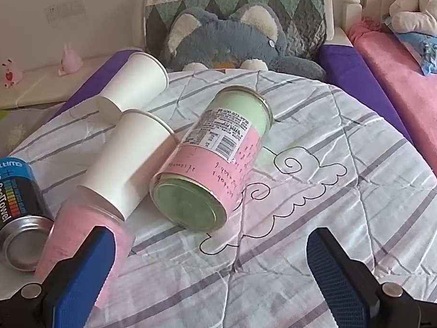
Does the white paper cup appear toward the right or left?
left
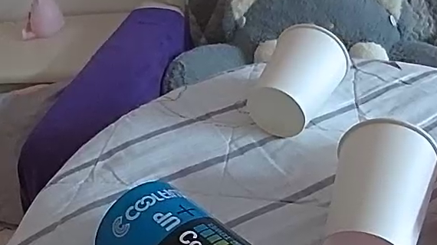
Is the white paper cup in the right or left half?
right
